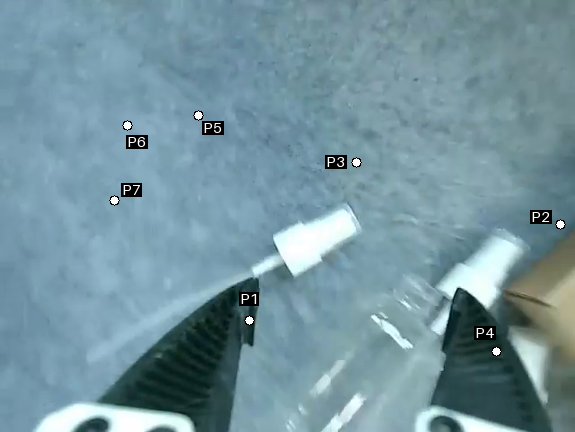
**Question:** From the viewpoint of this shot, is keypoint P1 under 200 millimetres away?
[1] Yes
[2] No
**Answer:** [1] Yes

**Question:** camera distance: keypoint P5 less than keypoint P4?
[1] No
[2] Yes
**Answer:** [1] No

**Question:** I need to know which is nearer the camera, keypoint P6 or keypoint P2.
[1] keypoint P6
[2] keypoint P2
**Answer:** [2] keypoint P2

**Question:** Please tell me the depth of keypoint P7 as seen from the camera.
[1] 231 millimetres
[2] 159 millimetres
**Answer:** [1] 231 millimetres

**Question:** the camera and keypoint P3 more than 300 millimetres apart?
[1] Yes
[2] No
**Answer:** [2] No

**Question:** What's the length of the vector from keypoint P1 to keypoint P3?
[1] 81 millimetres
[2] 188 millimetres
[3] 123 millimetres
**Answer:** [3] 123 millimetres

